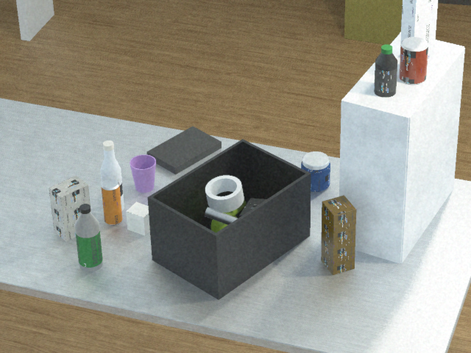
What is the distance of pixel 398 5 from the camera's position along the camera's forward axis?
663.0 centimetres

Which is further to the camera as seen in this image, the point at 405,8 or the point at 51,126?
the point at 51,126

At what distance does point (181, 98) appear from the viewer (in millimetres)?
6425

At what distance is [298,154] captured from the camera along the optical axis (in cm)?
439.4

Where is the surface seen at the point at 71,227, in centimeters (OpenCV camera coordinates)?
(-46.9, 14.7, 404.8)

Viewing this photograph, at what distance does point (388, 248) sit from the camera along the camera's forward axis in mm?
3934

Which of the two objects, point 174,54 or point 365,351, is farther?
point 174,54

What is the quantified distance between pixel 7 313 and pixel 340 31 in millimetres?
2459

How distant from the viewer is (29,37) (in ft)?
22.54

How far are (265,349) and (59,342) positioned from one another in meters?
0.74

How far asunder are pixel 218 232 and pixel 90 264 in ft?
1.40

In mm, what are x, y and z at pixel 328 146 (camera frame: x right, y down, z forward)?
(401, -128, 6082)

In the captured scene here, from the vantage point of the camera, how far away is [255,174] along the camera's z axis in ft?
13.42

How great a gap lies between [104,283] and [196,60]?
9.606ft

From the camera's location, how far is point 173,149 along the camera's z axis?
4.38 metres

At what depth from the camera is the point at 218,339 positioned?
5093 mm

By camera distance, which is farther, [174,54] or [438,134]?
[174,54]
